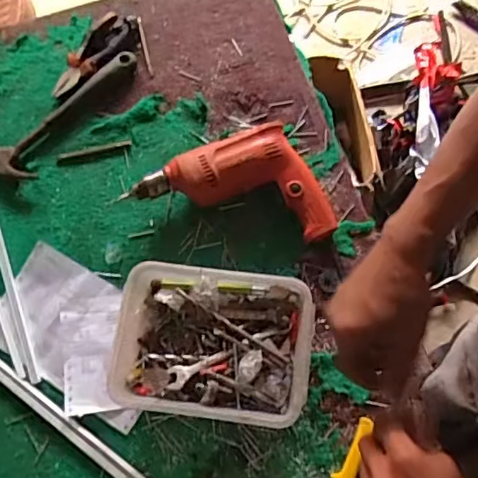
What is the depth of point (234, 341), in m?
0.639
